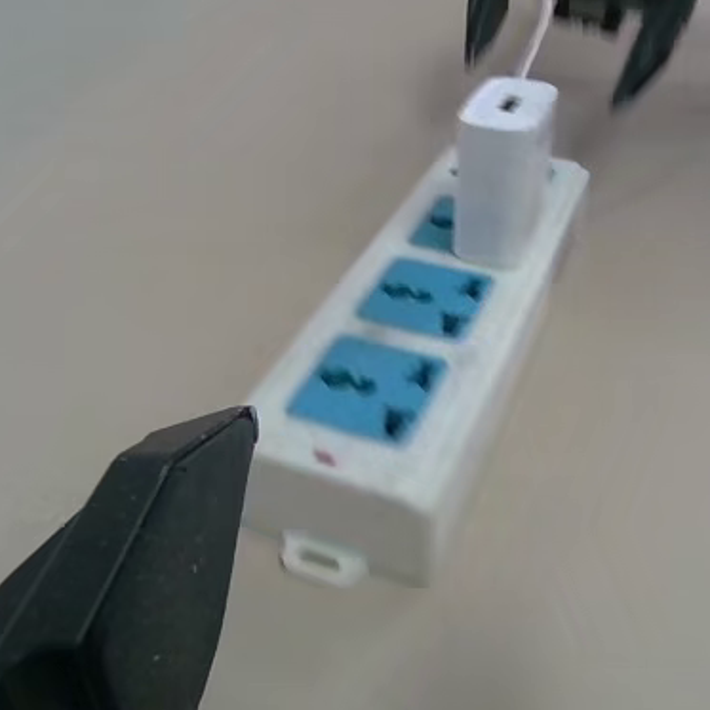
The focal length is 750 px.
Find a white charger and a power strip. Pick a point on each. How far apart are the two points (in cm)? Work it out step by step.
White charger: at (505, 170), depth ≈ 21.1 cm
Power strip: at (415, 358), depth ≈ 19.8 cm
Difference in the image plane ≈ 5.9 cm
Depth difference = 21.1 − 19.8 = 1.3 cm
Total distance = √(difference in the image plane² + depth difference²) = √(5.9² + 1.3²) = 6.0 cm
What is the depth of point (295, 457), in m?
0.173
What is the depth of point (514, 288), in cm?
22.3
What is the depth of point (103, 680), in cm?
6.1
